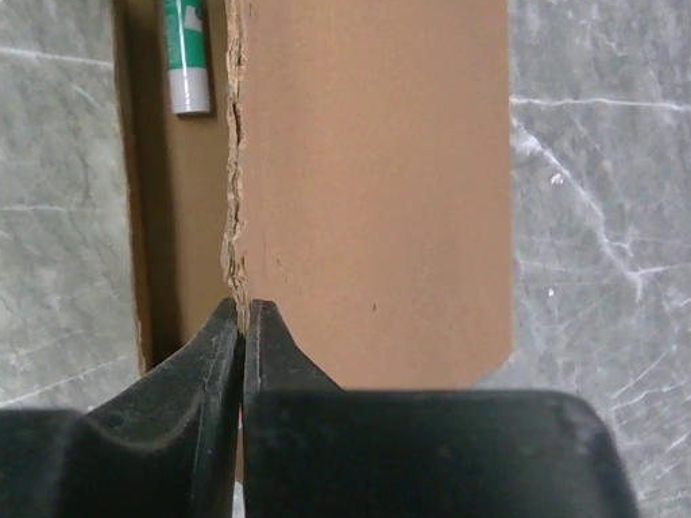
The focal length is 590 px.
<question>Please determine whether the spot at pixel x=672, y=283 is closer to the camera than the spot at pixel x=26, y=348. (yes/no)</question>
<answer>No.</answer>
<question>Any idea how far the spot at pixel x=672, y=283 is from the spot at pixel x=10, y=475?</question>
<answer>The segment joining the spot at pixel x=672, y=283 and the spot at pixel x=10, y=475 has a length of 50.3 centimeters.</answer>
<question>What's the as-the-crow-flies distance from the spot at pixel x=222, y=186 to the spot at pixel x=640, y=418?</question>
<answer>The distance separating the spot at pixel x=222, y=186 and the spot at pixel x=640, y=418 is roughly 36.2 centimeters.</answer>
<question>Range to the spot at pixel x=10, y=475?</question>
<answer>Judging by eye, the spot at pixel x=10, y=475 is 2.9 centimeters from the camera.</answer>
<question>How far is the spot at pixel x=640, y=418 from where the picture was taken?</question>
<answer>The spot at pixel x=640, y=418 is at a depth of 47.1 centimeters.</answer>
<question>How far away does the spot at pixel x=361, y=325 sit from the point where this was shot?</question>
<answer>The estimated depth of the spot at pixel x=361, y=325 from the camera is 31.2 centimeters.</answer>
<question>camera to the spot at pixel x=222, y=186 distance pls</question>
<answer>The z-distance from the camera to the spot at pixel x=222, y=186 is 31.4 centimeters.</answer>
